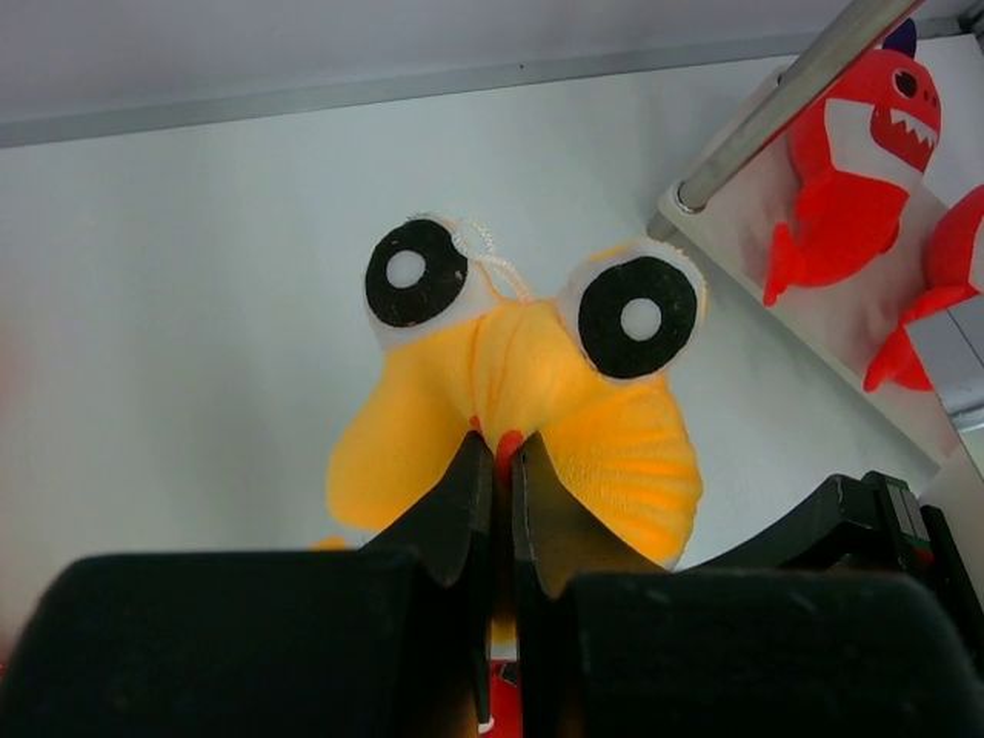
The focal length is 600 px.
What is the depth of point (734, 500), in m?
0.520
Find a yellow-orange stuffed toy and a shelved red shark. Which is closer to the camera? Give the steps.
Yellow-orange stuffed toy: pixel (565, 368), depth ≈ 14.2 cm
Shelved red shark: pixel (863, 145), depth ≈ 44.5 cm
Comparison: 14.2 < 44.5
Answer: yellow-orange stuffed toy
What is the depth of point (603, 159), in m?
0.567
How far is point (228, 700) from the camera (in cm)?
2.9
